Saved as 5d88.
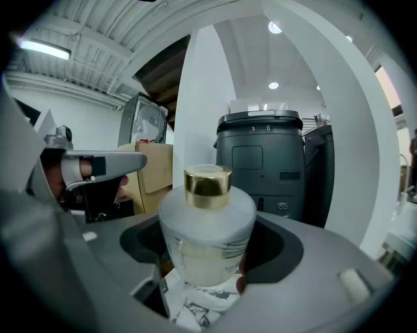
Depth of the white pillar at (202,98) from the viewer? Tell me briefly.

It's about 28.8 inches away.

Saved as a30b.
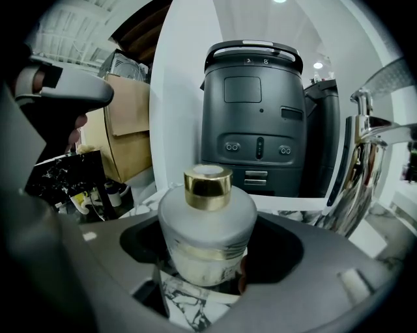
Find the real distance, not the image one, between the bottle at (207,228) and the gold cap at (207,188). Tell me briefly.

0.9 inches or so.

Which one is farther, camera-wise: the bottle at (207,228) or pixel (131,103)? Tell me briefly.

Pixel (131,103) is further away.

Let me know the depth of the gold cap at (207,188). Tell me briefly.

It's roughly 2.1 inches from the lens.

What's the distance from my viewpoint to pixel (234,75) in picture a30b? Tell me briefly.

Roughly 13.2 inches from the viewpoint.

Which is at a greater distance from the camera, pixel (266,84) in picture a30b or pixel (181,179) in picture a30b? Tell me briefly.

It's pixel (181,179) in picture a30b.

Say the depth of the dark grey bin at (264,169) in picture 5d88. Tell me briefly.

I'd say 17.8 inches.

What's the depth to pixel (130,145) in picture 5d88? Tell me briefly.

Its depth is about 17.1 inches.

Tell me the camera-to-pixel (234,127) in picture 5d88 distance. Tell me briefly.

20.6 inches from the camera.

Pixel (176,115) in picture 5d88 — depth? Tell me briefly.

Approximately 23.5 inches.

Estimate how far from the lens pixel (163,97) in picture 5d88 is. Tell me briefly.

It's 66.0 inches away.

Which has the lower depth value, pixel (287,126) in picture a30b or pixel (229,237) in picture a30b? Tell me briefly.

I'd say pixel (229,237) in picture a30b.

